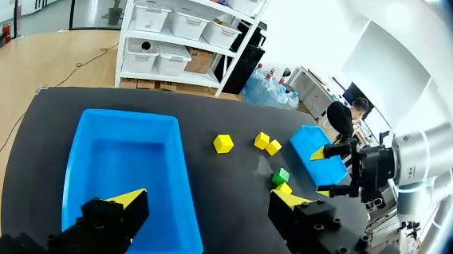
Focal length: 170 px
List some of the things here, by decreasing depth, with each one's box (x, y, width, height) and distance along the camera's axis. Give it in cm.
plastic water bottle: [242, 64, 23, 32], 188.2 cm
plastic water bottle: [290, 92, 9, 18], 179.7 cm
white metal shelf: [120, 65, 99, 23], 176.7 cm
cardboard box: [184, 47, 30, 27], 162.9 cm
cardboard box: [160, 81, 17, 11], 158.6 cm
cardboard box: [137, 80, 19, 9], 148.2 cm
cardboard box: [120, 79, 17, 10], 143.2 cm
clear plastic storage box: [156, 43, 35, 33], 139.1 cm
white metal shelf: [125, 21, 111, 36], 118.2 cm
blue plastic bin: [290, 126, 58, 60], 47.0 cm
yellow cube: [266, 139, 16, 17], 43.7 cm
yellow cube: [254, 132, 16, 18], 42.8 cm
yellow cube: [214, 135, 20, 19], 36.2 cm
green cube: [272, 168, 18, 18], 36.2 cm
yellow cube: [275, 182, 18, 12], 34.4 cm

